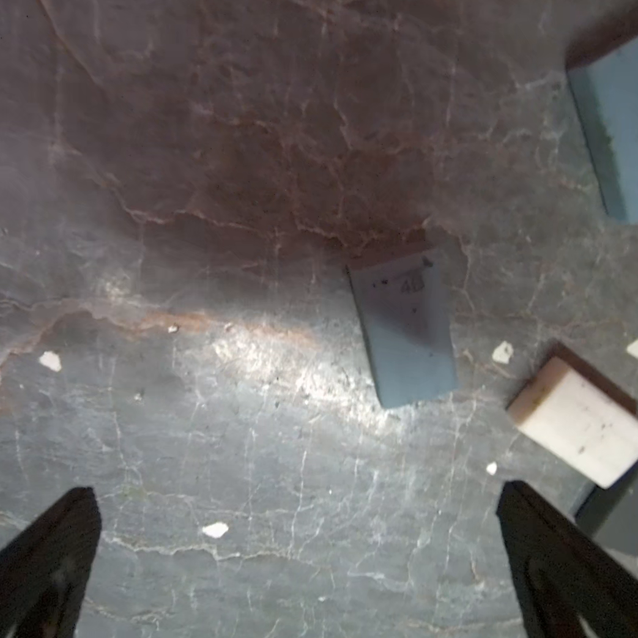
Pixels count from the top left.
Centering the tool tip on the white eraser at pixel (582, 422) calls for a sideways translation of 4 in to the right.
